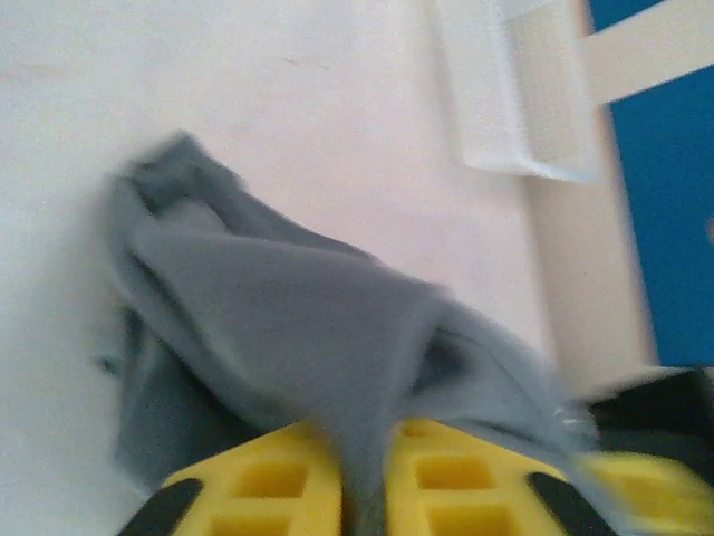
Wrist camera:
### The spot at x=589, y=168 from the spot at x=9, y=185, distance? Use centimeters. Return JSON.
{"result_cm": 69.1}

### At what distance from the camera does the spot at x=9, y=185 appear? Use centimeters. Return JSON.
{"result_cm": 25.0}

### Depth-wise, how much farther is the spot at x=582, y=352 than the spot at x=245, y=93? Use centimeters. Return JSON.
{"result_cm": 36.8}

